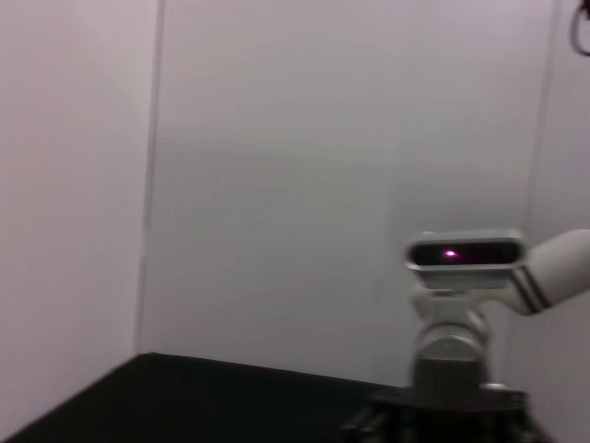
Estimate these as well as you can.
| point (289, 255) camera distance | 89.9 cm. |
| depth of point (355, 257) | 88.6 cm. |
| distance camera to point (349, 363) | 89.4 cm. |
